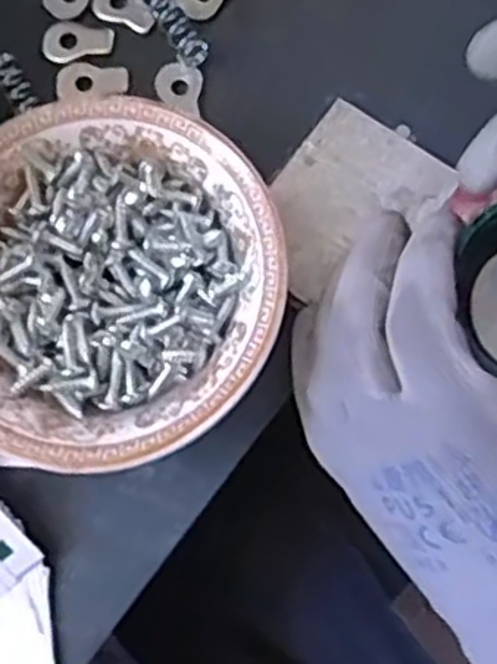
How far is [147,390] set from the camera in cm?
30.1

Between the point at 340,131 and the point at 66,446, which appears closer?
the point at 66,446

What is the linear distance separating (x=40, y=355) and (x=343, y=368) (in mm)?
102

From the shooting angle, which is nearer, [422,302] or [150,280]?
[422,302]

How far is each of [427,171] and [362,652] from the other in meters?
0.22

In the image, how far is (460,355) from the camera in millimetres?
249

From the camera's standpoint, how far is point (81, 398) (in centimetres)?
29.7

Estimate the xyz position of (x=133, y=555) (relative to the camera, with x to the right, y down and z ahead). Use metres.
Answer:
(-0.040, 0.076, 0.314)

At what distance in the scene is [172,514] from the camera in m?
0.32

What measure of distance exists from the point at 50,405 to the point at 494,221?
155 mm

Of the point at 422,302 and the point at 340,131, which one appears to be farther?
the point at 340,131

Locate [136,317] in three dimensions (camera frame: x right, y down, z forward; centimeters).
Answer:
(-3.8, -0.6, 30.2)

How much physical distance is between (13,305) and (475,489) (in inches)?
6.32

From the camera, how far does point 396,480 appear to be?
10.45 inches

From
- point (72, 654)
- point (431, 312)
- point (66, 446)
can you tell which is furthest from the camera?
point (72, 654)

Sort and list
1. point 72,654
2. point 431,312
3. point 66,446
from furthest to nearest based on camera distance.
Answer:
point 72,654 > point 66,446 > point 431,312

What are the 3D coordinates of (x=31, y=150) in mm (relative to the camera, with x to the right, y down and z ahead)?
(-75, -63, 301)

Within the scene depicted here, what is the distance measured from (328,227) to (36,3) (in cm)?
15.5

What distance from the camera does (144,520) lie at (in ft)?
1.04

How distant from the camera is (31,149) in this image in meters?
0.30

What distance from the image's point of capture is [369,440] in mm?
270

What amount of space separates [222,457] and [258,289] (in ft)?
0.22

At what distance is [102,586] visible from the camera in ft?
1.03
